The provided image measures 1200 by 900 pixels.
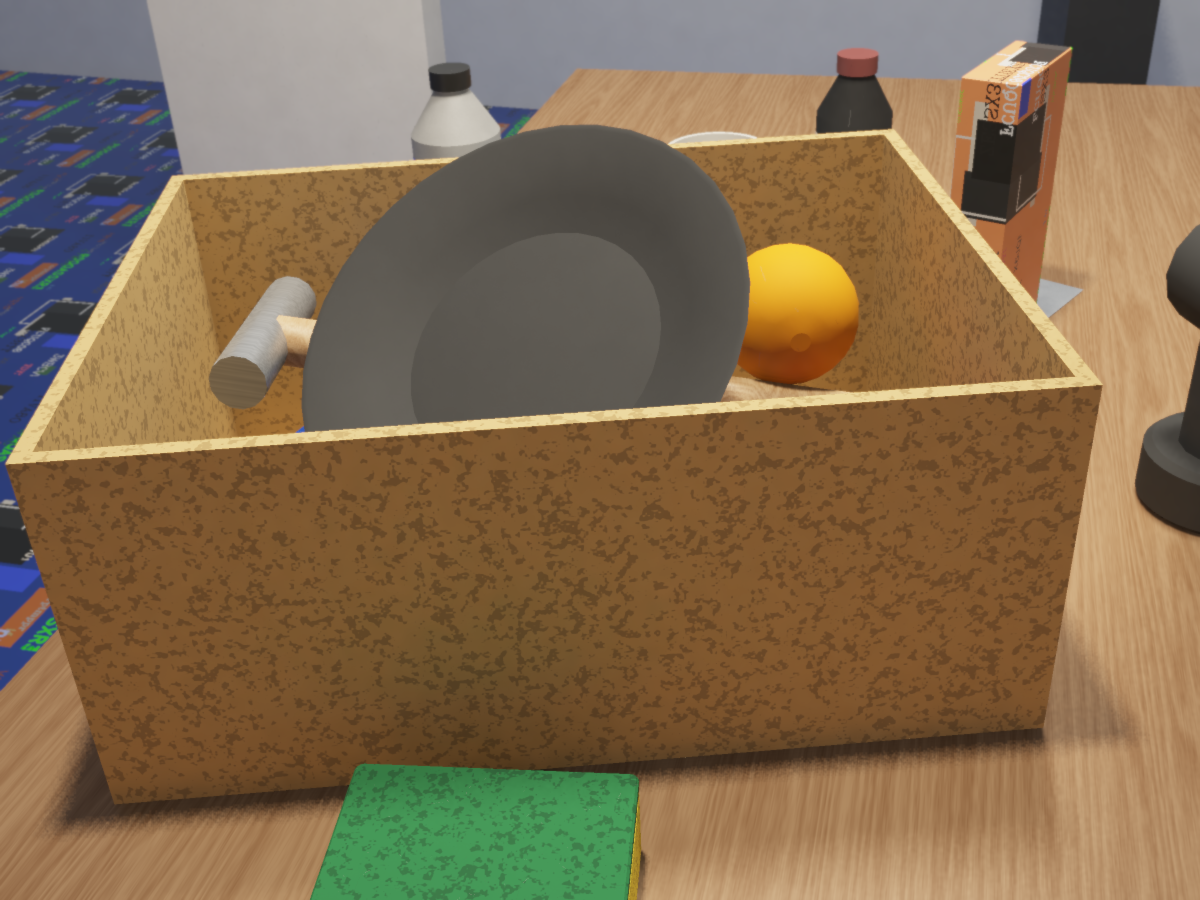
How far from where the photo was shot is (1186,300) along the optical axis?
67.9 centimetres

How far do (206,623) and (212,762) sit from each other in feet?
0.24

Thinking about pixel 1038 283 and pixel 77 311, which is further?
pixel 77 311

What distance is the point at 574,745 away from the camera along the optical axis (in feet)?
1.88

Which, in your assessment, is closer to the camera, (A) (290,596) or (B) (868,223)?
(A) (290,596)

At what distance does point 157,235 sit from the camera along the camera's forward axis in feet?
2.21

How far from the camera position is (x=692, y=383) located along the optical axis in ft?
1.88

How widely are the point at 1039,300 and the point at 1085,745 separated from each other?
0.45m

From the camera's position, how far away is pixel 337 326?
66.2 cm

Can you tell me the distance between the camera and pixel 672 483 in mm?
507

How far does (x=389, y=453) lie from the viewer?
0.49 m

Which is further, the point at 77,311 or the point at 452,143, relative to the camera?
the point at 77,311

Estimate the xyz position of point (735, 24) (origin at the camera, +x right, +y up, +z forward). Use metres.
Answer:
(0.312, 0.978, 3.098)

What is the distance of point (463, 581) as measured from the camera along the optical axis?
20.61 inches

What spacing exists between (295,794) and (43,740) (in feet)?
0.42

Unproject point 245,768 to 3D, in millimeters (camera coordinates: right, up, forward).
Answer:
(-149, -134, 565)

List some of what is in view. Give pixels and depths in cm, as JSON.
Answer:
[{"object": "plate", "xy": [535, 289], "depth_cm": 64.4}]

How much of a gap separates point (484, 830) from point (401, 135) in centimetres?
164.6
